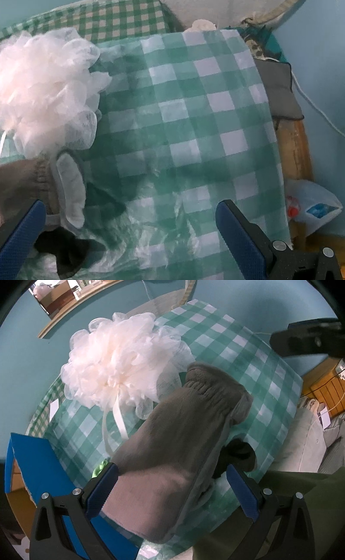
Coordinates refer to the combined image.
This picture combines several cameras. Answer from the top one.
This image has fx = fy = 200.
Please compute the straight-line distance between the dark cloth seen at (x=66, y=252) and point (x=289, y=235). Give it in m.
Straight line: 0.307 meters.

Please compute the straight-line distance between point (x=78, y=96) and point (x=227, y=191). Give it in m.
Straight line: 0.211 meters.

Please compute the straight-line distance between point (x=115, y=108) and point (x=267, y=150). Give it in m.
Straight line: 0.226 meters.

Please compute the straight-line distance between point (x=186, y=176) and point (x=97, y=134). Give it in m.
Straight line: 0.131 meters.

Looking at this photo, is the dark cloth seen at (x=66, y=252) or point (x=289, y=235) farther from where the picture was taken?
point (x=289, y=235)

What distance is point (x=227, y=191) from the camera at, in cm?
25.6 centimeters or so.

